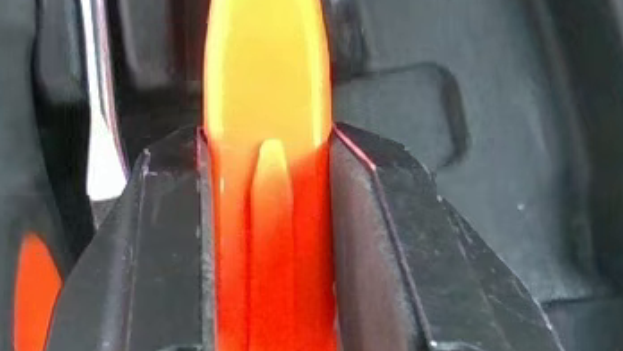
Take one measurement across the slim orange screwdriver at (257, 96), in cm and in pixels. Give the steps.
Real span ≈ 1.6 cm
Edges: (205, 98), (331, 94)
Span in the image = √((331 - 205)² + (98 - 94)²) = 126 px
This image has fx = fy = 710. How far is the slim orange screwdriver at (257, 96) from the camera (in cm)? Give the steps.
Depth = focal length · real span / span in the image = 710 · 1.6 / 126 = 9.0 cm
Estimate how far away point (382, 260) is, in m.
0.069
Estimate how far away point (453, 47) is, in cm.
13.1
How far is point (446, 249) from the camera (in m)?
0.069
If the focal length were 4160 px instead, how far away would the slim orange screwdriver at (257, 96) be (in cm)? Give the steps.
Depth = focal length · real span / span in the image = 4160 · 1.6 / 126 = 52.8 cm
